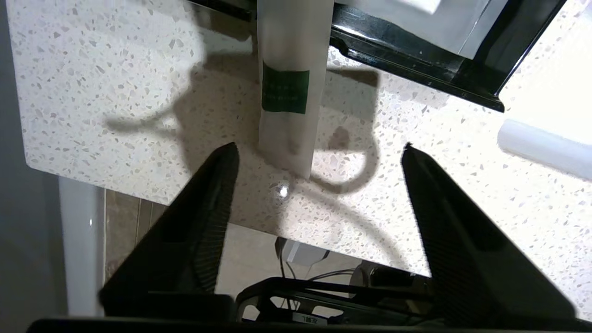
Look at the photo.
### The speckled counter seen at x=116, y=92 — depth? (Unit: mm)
Approx. 198 mm

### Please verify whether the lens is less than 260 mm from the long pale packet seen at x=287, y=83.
Yes

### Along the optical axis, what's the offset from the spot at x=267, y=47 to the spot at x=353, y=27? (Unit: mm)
Approx. 23 mm

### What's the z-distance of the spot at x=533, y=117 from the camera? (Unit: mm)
Approx. 196 mm

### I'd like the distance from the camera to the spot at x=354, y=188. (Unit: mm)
Approx. 227 mm

